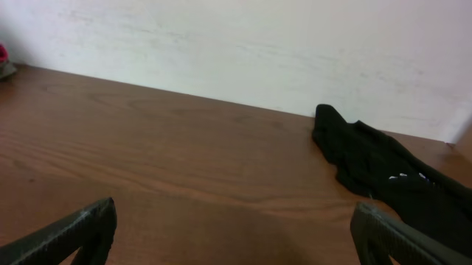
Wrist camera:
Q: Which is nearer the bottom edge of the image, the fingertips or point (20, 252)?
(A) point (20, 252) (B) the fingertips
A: A
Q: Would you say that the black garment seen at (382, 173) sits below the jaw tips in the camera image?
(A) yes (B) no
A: B
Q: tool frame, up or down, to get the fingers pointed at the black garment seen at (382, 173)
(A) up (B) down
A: B
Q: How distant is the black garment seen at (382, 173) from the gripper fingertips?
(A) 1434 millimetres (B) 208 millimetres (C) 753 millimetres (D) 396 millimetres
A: D
